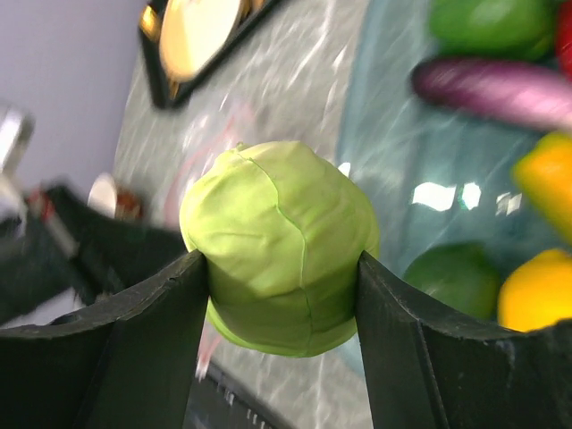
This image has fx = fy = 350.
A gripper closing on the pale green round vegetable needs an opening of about 0.067m.
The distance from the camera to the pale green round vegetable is 0.122m.
